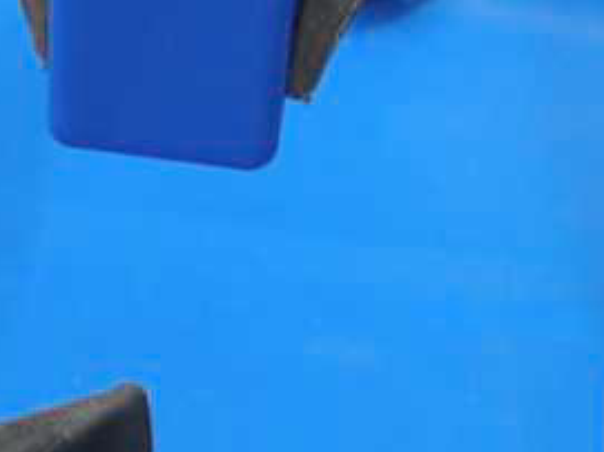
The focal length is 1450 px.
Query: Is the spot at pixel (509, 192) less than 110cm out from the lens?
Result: Yes
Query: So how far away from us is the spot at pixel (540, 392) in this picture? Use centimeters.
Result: 53.5cm
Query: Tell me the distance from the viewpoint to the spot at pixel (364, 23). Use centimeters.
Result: 71.5cm
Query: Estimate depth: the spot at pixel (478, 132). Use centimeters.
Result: 65.7cm
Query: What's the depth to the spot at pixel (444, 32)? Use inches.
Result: 28.2in
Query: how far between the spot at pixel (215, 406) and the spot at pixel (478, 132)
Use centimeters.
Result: 21.2cm
